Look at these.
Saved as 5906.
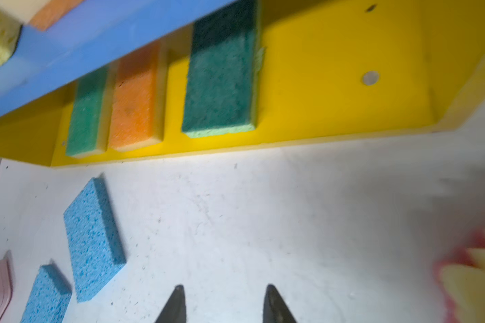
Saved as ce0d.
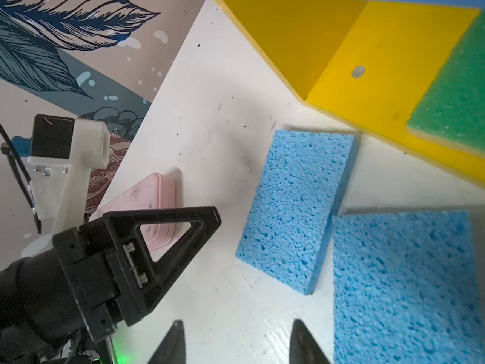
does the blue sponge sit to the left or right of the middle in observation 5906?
left
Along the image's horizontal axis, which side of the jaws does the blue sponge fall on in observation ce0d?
right
